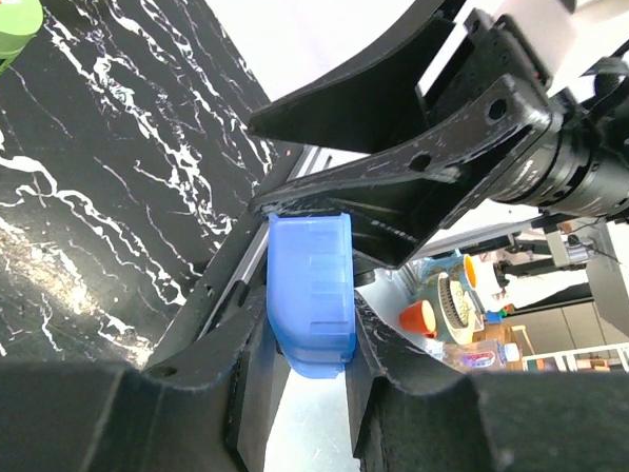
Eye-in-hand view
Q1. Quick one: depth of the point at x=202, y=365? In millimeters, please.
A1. 77

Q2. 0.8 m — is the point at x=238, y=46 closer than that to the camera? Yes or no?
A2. Yes

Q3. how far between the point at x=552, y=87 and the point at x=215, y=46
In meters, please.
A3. 0.505

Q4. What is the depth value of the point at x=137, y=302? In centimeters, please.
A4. 34.8

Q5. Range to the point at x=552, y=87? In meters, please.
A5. 0.162

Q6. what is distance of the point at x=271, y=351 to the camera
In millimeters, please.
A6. 121

